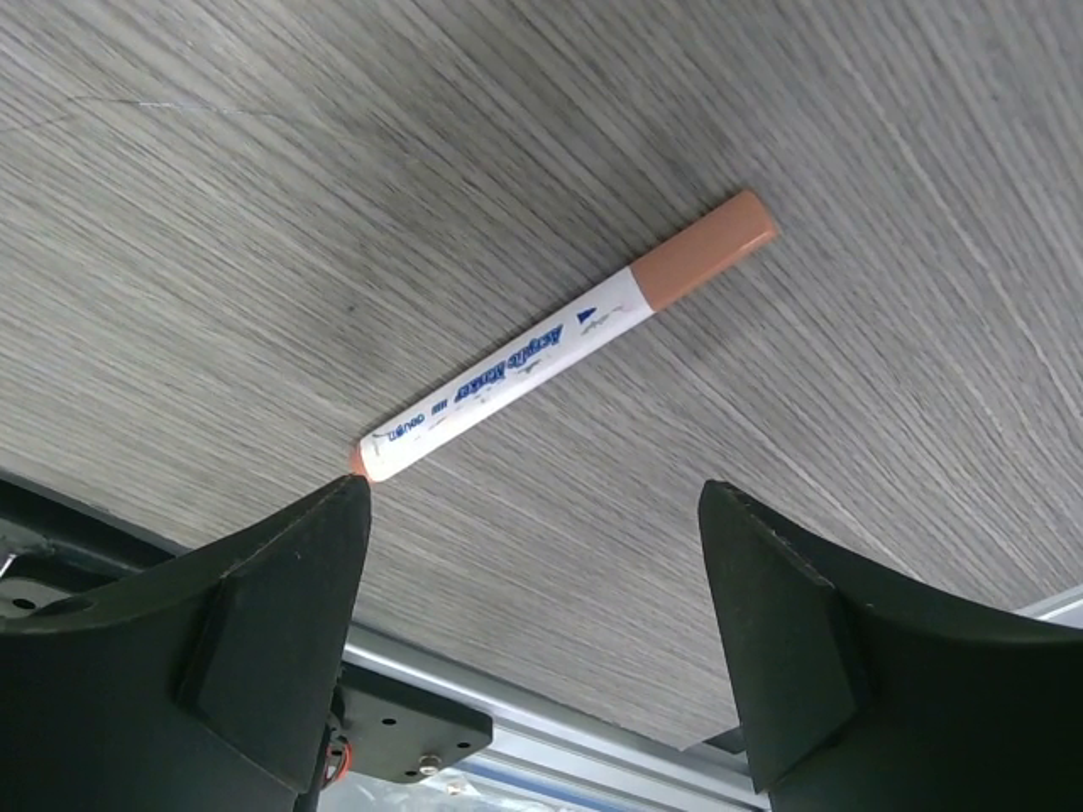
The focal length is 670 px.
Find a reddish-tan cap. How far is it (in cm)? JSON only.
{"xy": [708, 249], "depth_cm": 14.0}
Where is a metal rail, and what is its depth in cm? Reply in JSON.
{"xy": [508, 745], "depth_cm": 31.9}
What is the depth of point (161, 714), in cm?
6.7
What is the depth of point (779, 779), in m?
0.098
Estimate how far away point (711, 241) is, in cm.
14.0
